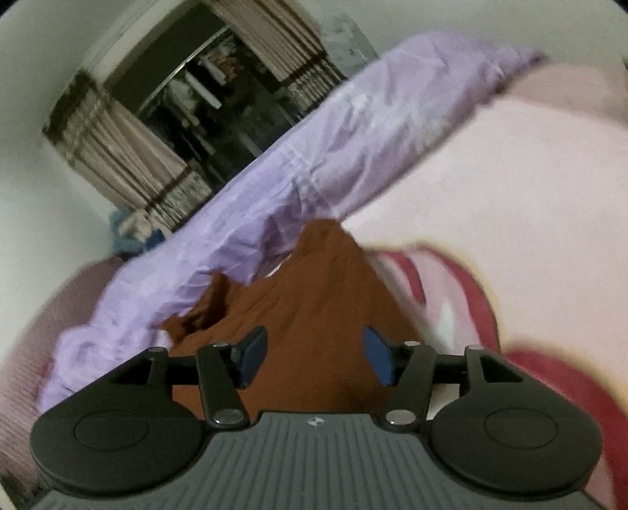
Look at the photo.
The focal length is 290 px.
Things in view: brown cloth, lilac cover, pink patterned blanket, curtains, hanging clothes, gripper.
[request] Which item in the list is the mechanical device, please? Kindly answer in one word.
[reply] Gripper
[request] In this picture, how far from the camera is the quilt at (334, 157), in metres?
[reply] 0.48
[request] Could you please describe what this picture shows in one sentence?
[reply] A two-fingered gripper is positioned over a bed with a crumpled brown cloth, a lilac cover and a pale pink patterned blanket, with a curtained opening showing hanging clothes in the background.
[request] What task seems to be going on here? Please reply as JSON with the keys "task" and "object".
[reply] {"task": "apparently handling or picking up a piece of cloth on a bed", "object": "brown cloth"}
